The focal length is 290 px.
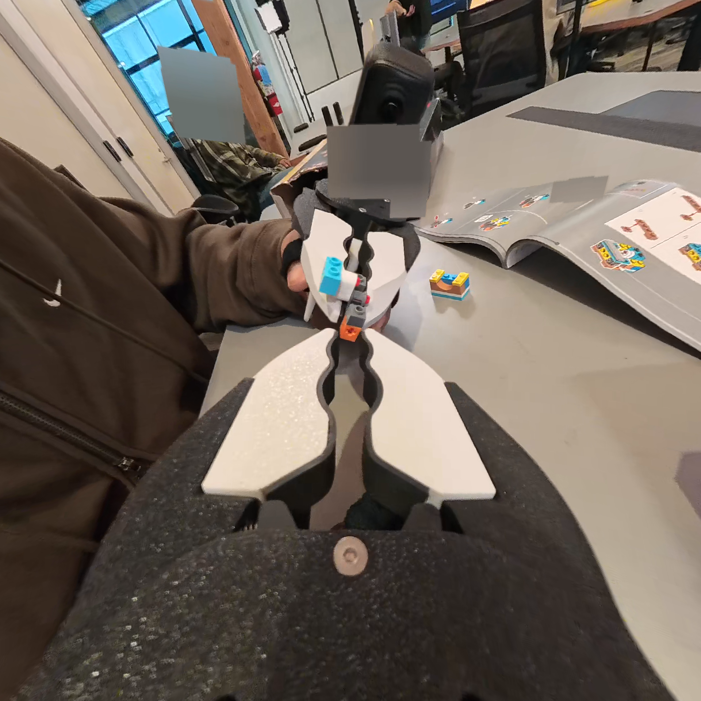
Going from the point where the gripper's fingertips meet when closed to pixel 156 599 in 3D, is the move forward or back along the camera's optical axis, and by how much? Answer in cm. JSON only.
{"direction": "back", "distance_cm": 10.0}

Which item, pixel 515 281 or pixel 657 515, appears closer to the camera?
pixel 657 515

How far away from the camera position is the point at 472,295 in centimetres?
27.6

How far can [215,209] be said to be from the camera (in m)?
0.480

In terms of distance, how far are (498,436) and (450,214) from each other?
0.383 metres

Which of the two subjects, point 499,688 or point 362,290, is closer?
point 499,688

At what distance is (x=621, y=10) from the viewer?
5.401ft

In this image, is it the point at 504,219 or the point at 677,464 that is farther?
the point at 504,219

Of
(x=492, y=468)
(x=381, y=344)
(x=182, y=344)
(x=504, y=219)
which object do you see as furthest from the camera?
(x=182, y=344)

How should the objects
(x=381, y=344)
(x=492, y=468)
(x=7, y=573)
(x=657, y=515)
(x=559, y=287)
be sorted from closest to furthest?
(x=492, y=468), (x=381, y=344), (x=657, y=515), (x=7, y=573), (x=559, y=287)

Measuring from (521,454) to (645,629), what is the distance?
0.118 metres

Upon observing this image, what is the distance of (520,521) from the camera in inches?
2.34

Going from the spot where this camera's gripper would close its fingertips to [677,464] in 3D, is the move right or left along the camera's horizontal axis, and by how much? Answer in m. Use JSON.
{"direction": "right", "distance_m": 0.162}

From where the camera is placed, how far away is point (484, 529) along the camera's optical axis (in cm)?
5.8

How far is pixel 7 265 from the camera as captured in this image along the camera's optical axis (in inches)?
8.32

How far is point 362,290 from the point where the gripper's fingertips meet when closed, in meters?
0.025

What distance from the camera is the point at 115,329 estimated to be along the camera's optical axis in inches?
10.65

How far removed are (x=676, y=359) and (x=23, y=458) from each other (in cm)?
41.5

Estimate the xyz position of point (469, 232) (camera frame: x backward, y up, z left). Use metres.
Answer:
(-0.320, 0.129, -0.129)

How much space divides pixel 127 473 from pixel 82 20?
176.73 inches

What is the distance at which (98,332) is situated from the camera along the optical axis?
0.846 feet

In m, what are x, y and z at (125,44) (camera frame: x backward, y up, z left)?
(-3.269, 3.402, 2.497)

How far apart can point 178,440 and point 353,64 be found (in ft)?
21.972

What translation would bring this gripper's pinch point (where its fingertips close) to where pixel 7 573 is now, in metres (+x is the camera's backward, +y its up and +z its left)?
(-0.019, -0.132, 0.191)

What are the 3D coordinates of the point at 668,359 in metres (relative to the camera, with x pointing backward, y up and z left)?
(-0.180, -0.005, -0.195)

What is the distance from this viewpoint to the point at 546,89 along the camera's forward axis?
0.629m

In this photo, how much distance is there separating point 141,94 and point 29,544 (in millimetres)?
4948
